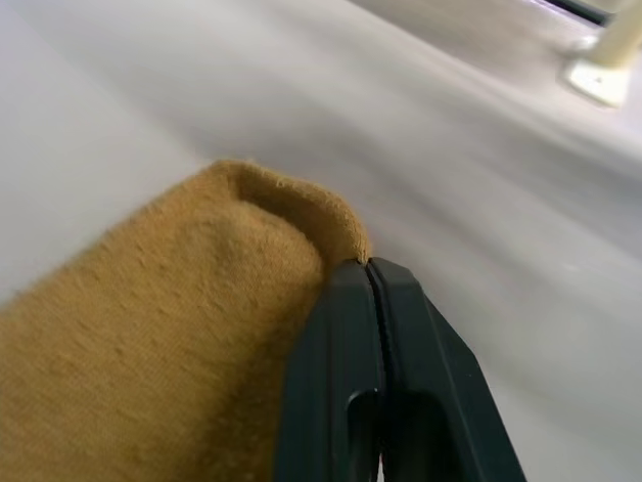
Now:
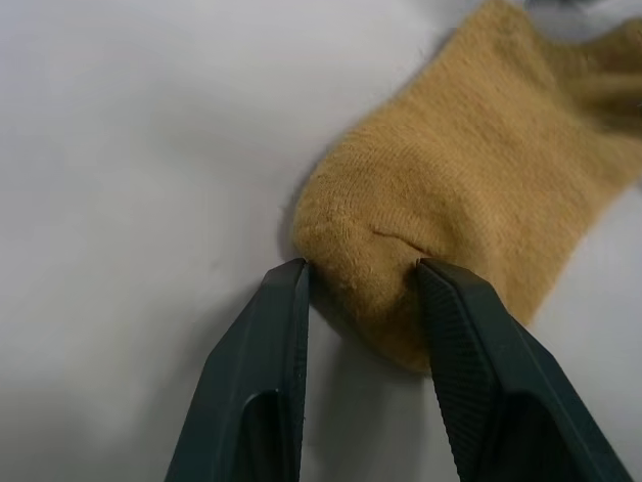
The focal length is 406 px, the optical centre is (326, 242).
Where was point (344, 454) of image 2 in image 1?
out of view
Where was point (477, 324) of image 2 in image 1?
on the gripper
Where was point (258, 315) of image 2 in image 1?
on the gripper
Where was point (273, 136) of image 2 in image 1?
out of view
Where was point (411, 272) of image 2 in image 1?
moved
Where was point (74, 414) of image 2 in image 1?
out of view
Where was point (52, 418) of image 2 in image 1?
out of view
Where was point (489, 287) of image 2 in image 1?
on the gripper
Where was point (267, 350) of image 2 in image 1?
on the gripper
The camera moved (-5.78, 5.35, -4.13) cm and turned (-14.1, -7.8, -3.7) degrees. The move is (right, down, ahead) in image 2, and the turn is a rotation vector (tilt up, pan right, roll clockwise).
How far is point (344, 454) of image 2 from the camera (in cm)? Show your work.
Match in image 1: out of view, so can't triangulate
Estimated depth ≈ 8.8 cm
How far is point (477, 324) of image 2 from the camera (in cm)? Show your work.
Match in image 1: it moves with the camera, so can't triangulate
Estimated depth ≈ 6.9 cm
